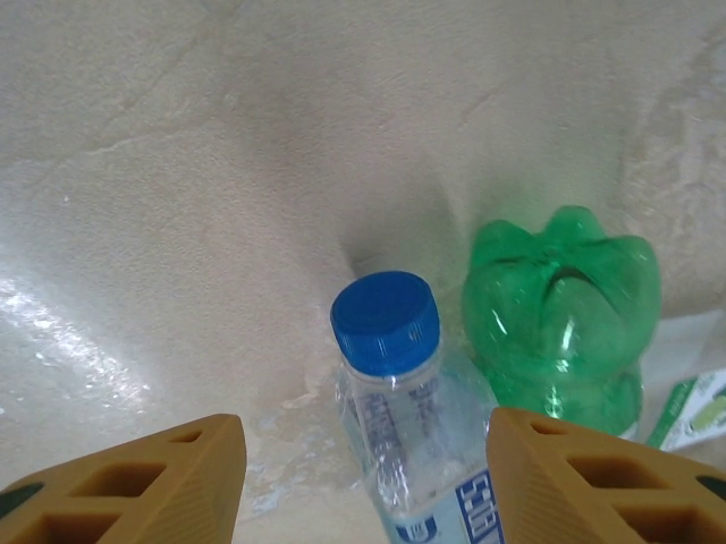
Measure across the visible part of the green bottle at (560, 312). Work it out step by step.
Actual size: about 6.1 cm
Edge pixels: (461, 293), (654, 331)
Size in the image = sqrt((654 - 461)^2 + (331 - 293)^2) = 197 px
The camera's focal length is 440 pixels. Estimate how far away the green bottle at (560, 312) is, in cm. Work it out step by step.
Depth = focal length * actual size / size in the image = 440 * 6.1 / 197 = 13.6 cm
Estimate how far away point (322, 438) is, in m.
0.194
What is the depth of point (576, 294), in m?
0.128
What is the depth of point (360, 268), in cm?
15.9
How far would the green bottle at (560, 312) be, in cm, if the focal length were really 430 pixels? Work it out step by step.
Depth = focal length * actual size / size in the image = 430 * 6.1 / 197 = 13.3 cm
